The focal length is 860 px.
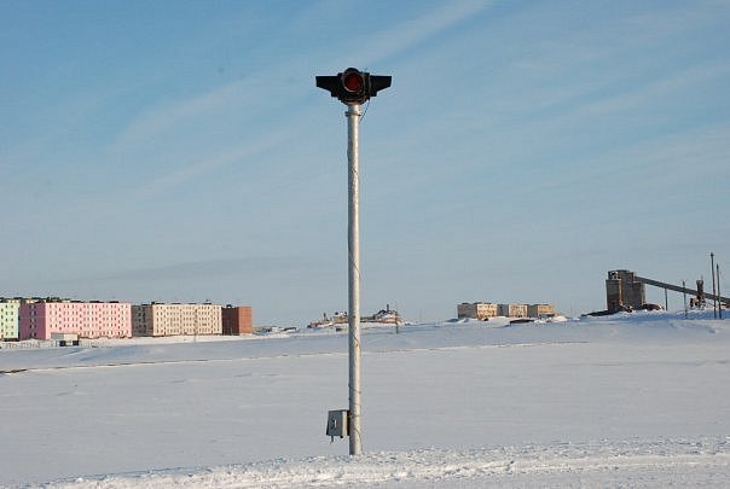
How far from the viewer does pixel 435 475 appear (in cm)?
811

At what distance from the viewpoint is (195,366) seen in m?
38.6

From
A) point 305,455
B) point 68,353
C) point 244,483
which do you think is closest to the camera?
point 244,483

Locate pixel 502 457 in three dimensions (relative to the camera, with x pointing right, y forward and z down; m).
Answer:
(1.40, 8.79, 2.16)

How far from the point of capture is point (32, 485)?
8.00 meters

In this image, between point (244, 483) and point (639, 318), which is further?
point (639, 318)

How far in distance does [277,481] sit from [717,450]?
455cm

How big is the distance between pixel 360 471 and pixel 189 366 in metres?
32.0

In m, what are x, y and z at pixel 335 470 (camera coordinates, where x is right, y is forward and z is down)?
(-0.28, 8.16, 2.14)

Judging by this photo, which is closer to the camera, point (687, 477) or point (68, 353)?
point (687, 477)

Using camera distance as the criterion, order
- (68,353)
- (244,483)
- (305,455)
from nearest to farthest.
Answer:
(244,483) < (305,455) < (68,353)

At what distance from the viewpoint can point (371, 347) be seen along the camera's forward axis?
51500mm

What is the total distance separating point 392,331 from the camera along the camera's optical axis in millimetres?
75938

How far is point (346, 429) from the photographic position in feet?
31.0

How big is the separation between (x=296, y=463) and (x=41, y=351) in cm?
6310

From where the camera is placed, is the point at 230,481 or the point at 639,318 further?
the point at 639,318

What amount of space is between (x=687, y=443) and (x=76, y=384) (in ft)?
77.1

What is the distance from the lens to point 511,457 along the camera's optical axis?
8.80 m

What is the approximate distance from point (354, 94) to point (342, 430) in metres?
3.67

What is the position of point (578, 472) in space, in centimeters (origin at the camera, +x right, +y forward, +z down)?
(201, 813, 215)

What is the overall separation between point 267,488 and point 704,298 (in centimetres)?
7603

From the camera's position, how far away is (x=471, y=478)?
795 cm

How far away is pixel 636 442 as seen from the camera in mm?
9867
